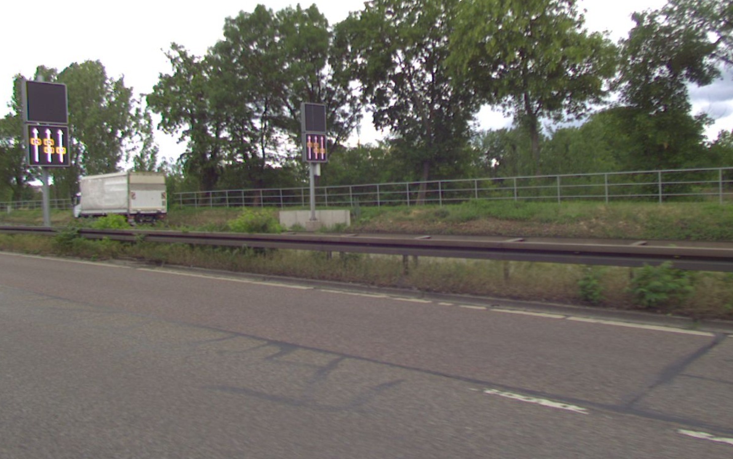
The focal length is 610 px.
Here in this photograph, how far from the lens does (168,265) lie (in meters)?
15.3

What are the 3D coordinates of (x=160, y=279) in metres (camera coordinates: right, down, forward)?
(-4.62, 1.08, 13.75)

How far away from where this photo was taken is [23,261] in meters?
19.4

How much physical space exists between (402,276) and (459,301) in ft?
5.75

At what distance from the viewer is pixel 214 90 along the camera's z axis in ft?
131

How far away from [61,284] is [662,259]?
454 inches

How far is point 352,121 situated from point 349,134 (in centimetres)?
93

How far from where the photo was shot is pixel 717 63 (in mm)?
25146

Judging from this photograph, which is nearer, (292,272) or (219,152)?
(292,272)

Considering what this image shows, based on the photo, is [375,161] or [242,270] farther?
[375,161]

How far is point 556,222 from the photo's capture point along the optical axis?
79.4 ft

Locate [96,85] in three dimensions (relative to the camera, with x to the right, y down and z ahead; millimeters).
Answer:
(-27962, -14465, 62629)

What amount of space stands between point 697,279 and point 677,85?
869 inches

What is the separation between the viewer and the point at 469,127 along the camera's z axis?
38.3 metres

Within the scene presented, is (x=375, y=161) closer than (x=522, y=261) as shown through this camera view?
No

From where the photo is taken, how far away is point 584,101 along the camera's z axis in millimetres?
30144

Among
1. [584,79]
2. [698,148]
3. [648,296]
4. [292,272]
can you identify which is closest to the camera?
[648,296]

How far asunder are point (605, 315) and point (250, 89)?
3286cm

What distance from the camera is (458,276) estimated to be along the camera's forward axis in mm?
10589

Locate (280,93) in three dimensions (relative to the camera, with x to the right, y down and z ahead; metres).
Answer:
(-6.09, -9.31, 42.80)

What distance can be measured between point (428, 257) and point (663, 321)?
13.0 ft

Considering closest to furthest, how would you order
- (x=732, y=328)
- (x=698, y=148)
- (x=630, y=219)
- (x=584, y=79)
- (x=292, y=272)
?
(x=732, y=328)
(x=292, y=272)
(x=630, y=219)
(x=698, y=148)
(x=584, y=79)

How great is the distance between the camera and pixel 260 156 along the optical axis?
47825 millimetres
